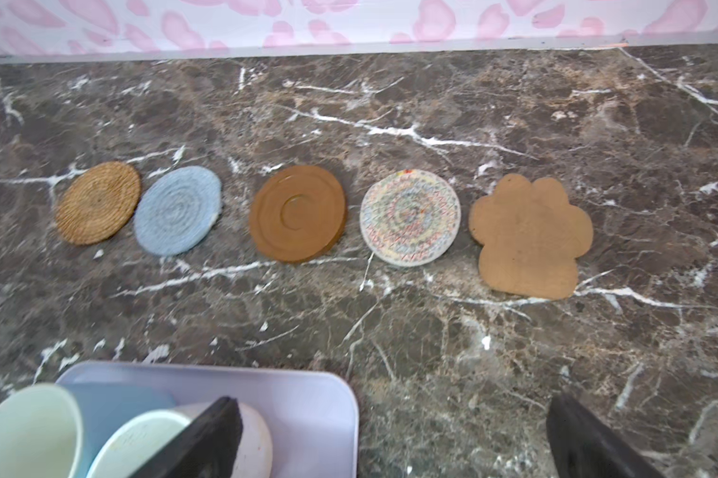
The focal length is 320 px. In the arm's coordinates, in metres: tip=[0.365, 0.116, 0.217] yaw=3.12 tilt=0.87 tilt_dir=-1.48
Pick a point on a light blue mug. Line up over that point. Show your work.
Light blue mug: at (32, 449)
Spot straight below the gripper: (418, 386)
Gap right in the image: about -0.279 m
Gap up in the image: about -0.036 m
Image right, in the arm's axes = (cos(yaw), sin(yaw)) = (cos(3.12), sin(3.12)) = (-1.000, 0.022)
Image up, in the arm's axes = (-sin(yaw), cos(yaw)) = (-0.022, -1.000)
Move = gap right * image right + gap up * image up = -0.279 * (-1.000, 0.022) + (-0.036) * (-0.022, -1.000) = (0.280, 0.030) m
New position = tip + move = (0.365, 0.116) + (0.280, 0.030) = (0.645, 0.146) m
Length of the move = sqrt(0.280^2 + 0.030^2) = 0.282 m
Already lined up (within 0.02 m)? 0.282 >= 0.02, so no
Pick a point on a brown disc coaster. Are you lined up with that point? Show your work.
Brown disc coaster: at (297, 214)
Spot straight below the gripper: (418, 386)
Gap right in the image: about -0.126 m
Gap up in the image: about 0.163 m
Image right, in the arm's axes = (cos(yaw), sin(yaw)) = (cos(3.12), sin(3.12)) = (-1.000, 0.022)
Image up, in the arm's axes = (-sin(yaw), cos(yaw)) = (-0.022, -1.000)
Move = gap right * image right + gap up * image up = -0.126 * (-1.000, 0.022) + 0.163 * (-0.022, -1.000) = (0.122, -0.166) m
New position = tip + move = (0.365, 0.116) + (0.122, -0.166) = (0.487, -0.050) m
Length of the move = sqrt(0.122^2 + (-0.166)^2) = 0.206 m
Lined up (within 0.02 m)? 0.206 >= 0.02, so no
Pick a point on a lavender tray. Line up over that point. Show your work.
Lavender tray: at (307, 407)
Spot straight below the gripper: (418, 386)
Gap right in the image: about -0.101 m
Gap up in the image: about -0.015 m
Image right, in the arm's axes = (cos(yaw), sin(yaw)) = (cos(3.12), sin(3.12)) = (-1.000, 0.022)
Image up, in the arm's axes = (-sin(yaw), cos(yaw)) = (-0.022, -1.000)
Move = gap right * image right + gap up * image up = -0.101 * (-1.000, 0.022) + (-0.015) * (-0.022, -1.000) = (0.101, 0.013) m
New position = tip + move = (0.365, 0.116) + (0.101, 0.013) = (0.466, 0.129) m
Length of the move = sqrt(0.101^2 + 0.013^2) = 0.102 m
Already lined up (within 0.02 m)? 0.102 >= 0.02, so no
